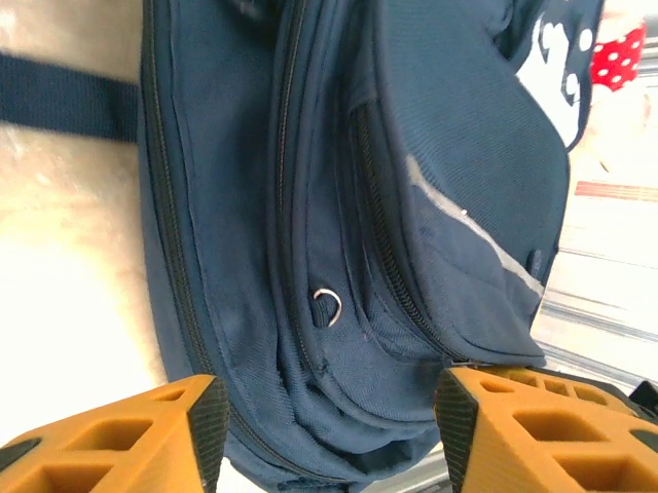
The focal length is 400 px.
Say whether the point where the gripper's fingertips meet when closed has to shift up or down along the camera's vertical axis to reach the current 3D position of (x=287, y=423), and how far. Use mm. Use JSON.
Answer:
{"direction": "down", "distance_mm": 35}

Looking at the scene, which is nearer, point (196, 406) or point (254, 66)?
point (196, 406)

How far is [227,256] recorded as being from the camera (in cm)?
13.8

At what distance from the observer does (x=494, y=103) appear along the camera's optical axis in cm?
18.2

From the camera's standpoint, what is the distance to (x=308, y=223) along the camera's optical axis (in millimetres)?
132

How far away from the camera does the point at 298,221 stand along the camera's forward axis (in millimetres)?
128

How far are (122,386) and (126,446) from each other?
0.128 metres

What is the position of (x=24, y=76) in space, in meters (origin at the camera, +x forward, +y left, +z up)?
(0.138, 0.104, 0.058)

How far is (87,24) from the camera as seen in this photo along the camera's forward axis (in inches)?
5.82

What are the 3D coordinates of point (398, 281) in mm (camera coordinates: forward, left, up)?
(131, -24, -12)

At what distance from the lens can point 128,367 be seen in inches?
7.23

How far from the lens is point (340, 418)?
0.159m

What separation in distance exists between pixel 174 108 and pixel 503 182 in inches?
6.05

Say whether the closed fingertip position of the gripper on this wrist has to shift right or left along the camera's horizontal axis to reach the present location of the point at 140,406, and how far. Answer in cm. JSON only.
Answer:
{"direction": "left", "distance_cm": 3.6}

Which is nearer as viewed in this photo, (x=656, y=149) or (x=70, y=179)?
(x=70, y=179)

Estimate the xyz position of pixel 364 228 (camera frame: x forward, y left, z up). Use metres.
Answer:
(0.132, -0.013, 0.005)

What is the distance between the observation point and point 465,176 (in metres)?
0.170

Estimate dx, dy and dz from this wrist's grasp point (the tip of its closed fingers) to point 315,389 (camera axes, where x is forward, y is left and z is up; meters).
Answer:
(0.057, 0.004, -0.021)

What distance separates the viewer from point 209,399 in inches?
3.21

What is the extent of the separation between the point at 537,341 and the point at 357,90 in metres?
0.719

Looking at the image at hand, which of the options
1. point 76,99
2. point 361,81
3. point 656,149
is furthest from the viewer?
point 656,149

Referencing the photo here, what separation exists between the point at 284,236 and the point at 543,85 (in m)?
0.207

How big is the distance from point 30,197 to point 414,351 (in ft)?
0.511

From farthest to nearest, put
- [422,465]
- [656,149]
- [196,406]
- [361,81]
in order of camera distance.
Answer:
1. [656,149]
2. [422,465]
3. [361,81]
4. [196,406]

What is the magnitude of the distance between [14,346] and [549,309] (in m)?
0.757

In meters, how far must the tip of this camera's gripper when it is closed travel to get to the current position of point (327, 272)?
0.049

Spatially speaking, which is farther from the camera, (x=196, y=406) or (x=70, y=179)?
(x=70, y=179)
